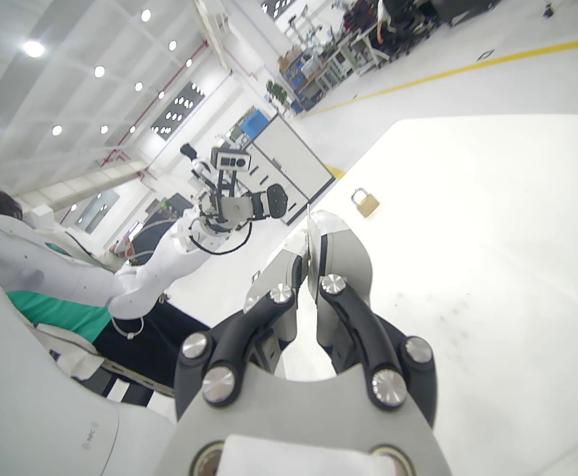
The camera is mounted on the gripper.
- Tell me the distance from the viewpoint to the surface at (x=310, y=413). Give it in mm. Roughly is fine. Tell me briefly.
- Along the camera's viewing axis, the surface at (x=310, y=413) is 63 mm out.
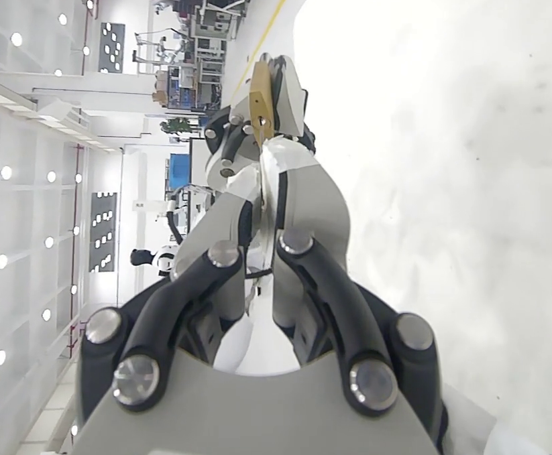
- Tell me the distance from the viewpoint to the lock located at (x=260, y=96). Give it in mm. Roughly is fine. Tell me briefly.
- Along the camera's viewing axis, the lock located at (x=260, y=96) is 177 mm out.
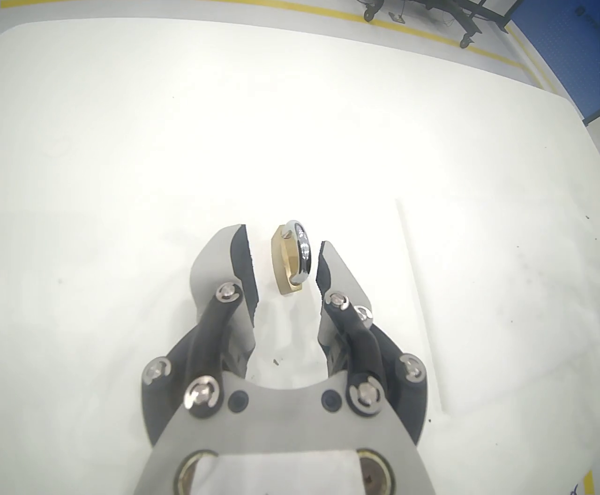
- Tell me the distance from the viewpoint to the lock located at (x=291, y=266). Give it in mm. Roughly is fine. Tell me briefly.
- Along the camera's viewing axis, the lock located at (x=291, y=266) is 144 mm out.
